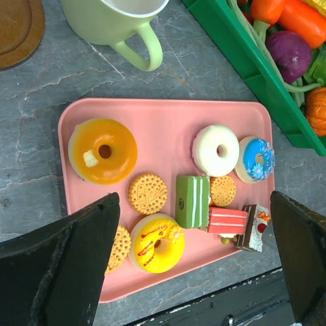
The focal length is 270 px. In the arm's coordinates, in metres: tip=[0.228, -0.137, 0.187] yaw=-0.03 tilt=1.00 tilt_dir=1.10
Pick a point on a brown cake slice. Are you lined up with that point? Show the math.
Brown cake slice: pixel (254, 227)
Going straight down, the gripper lands at: (115, 183)
Error right in the picture ≈ 0.194 m
Error up in the picture ≈ -0.069 m
Picture right, in the arm's axes = (cos(yaw), sin(yaw)) = (cos(-0.03), sin(-0.03)) = (1.000, -0.030)
Picture up, in the arm's axes = (-sin(yaw), cos(yaw)) = (0.030, 1.000)
Move = error right * picture right + error up * picture up = 0.194 * (1.000, -0.030) + (-0.069) * (0.030, 1.000) = (0.192, -0.075) m
Goal = tip + move = (0.228, -0.137) + (0.192, -0.075) = (0.420, -0.212) m
Length of the move = sqrt(0.192^2 + (-0.075)^2) = 0.206 m
Lined up (within 0.02 m)? 0.206 >= 0.02, so no
